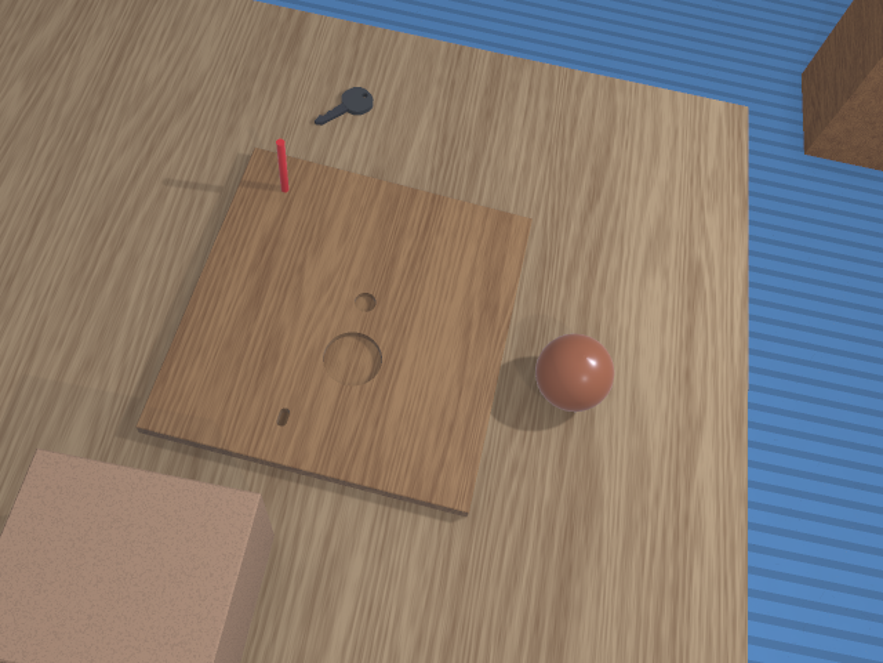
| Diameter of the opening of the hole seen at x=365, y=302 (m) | 0.012 |
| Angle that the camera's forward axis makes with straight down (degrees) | 27 |
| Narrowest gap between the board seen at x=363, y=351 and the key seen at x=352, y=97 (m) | 0.035 |
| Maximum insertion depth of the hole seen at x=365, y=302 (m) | 0.004 |
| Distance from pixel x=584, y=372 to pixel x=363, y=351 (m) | 0.123 |
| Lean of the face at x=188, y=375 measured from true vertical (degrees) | 90 |
